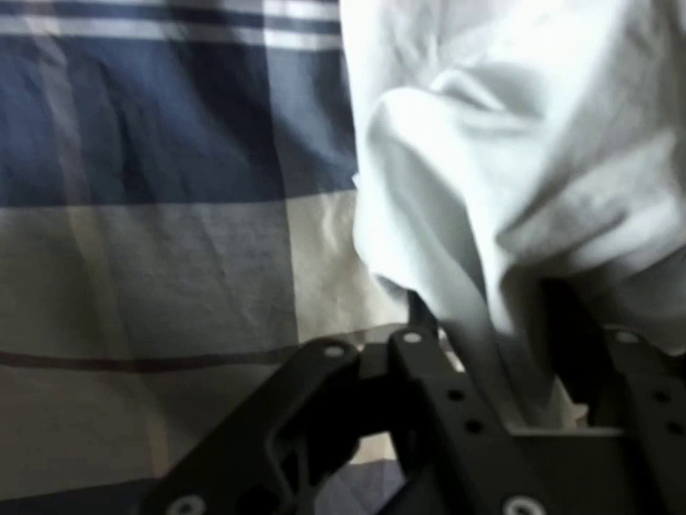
Which one is closer up, the point at (186, 275) or the point at (151, 84)? The point at (151, 84)
Guess how far the point at (365, 318) is from the lens. 26.3 cm
camera to the point at (244, 372) distance pls 26.1 cm
Give me the depth of the point at (304, 404). 10.2 cm
